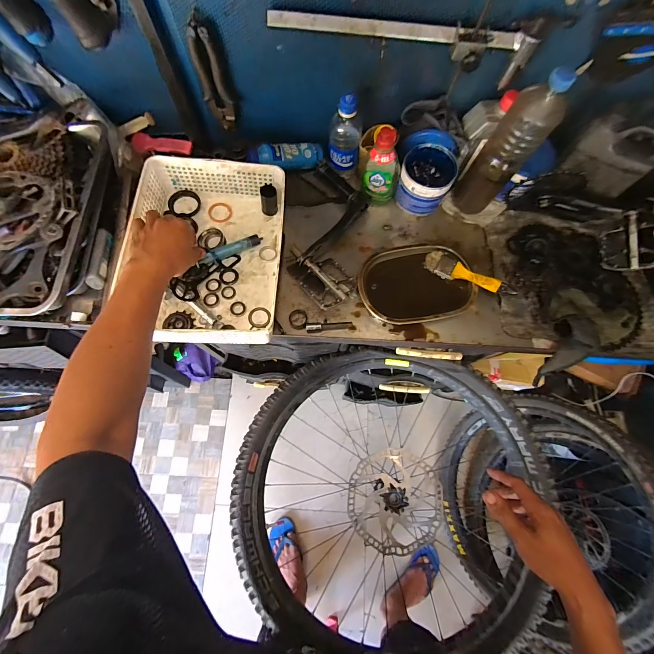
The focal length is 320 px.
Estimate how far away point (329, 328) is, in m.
0.576
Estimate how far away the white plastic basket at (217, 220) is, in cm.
56.5
